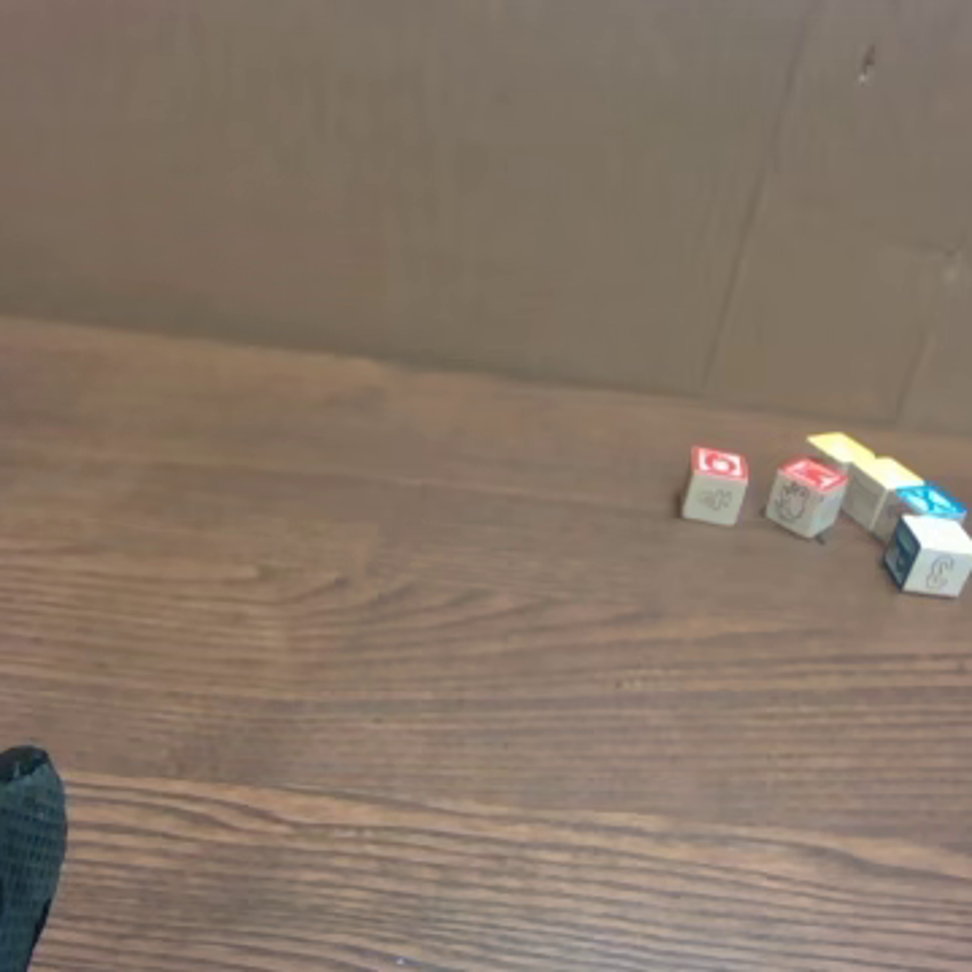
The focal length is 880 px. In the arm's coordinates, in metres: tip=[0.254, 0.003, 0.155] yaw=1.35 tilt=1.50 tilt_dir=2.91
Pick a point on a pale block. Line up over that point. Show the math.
Pale block: at (930, 552)
Spot straight below the gripper: below the picture
Gap right in the picture ≈ 0.231 m
Gap up in the picture ≈ 0.298 m
Picture right, in the arm's axes = (cos(yaw), sin(yaw)) = (cos(1.35), sin(1.35)) = (0.219, 0.976)
Picture up, in the arm's axes = (-sin(yaw), cos(yaw)) = (-0.976, 0.219)
Move = gap right * picture right + gap up * picture up = 0.231 * (0.219, 0.976) + 0.298 * (-0.976, 0.219) = (-0.240, 0.291) m
New position = tip + move = (0.254, 0.003) + (-0.240, 0.291) = (0.014, 0.294) m
Distance to move = sqrt((-0.240)^2 + 0.291^2) = 0.377 m
Lined up before moving (within 0.02 m)? 0.377 >= 0.02, so no
